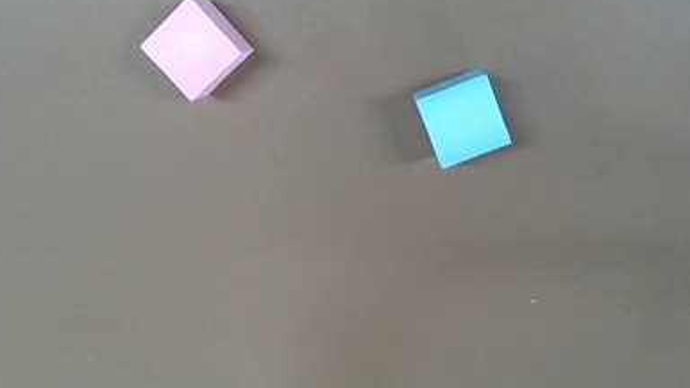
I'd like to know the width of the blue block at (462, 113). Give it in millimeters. 58
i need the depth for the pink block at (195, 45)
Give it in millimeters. 563
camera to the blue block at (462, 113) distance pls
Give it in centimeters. 56
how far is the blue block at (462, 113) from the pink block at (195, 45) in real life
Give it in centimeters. 22
